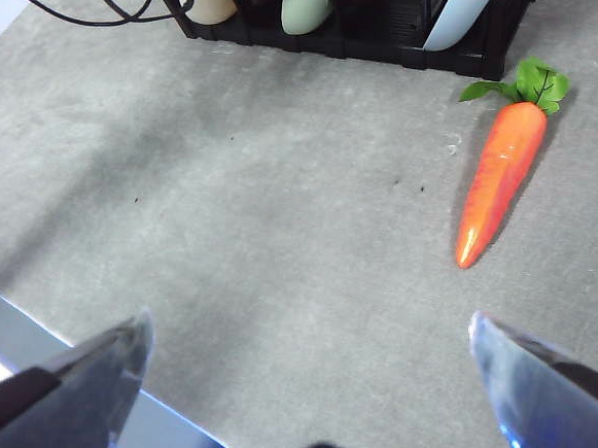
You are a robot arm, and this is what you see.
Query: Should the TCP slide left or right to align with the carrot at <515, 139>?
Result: Right.
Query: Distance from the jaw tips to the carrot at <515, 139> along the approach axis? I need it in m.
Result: ~0.244 metres.
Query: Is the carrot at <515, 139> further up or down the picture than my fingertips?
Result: Up.
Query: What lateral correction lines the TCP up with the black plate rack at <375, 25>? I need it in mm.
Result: 64 millimetres to the right.
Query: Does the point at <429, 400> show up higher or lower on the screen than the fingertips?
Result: Lower.
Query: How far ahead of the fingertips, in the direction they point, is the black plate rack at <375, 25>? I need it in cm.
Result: ~43.0 centimetres.
